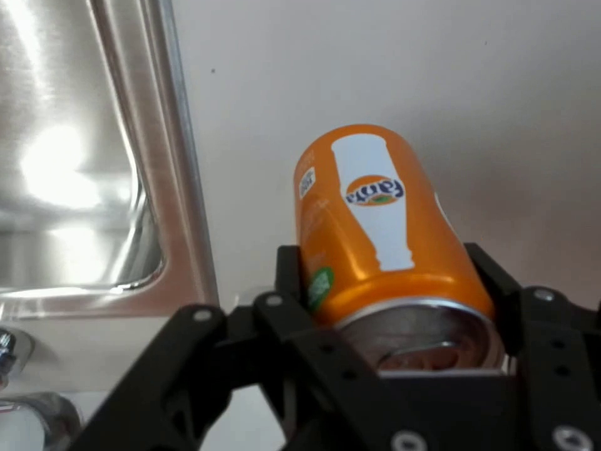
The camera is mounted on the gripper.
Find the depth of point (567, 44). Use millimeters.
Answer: 237 mm
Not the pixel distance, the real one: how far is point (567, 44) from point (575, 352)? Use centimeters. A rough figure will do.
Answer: 21 cm
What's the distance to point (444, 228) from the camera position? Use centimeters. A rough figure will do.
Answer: 15 cm
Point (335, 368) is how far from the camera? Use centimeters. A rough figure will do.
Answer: 9 cm
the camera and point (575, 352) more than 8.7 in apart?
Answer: Nope
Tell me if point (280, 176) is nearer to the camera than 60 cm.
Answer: Yep
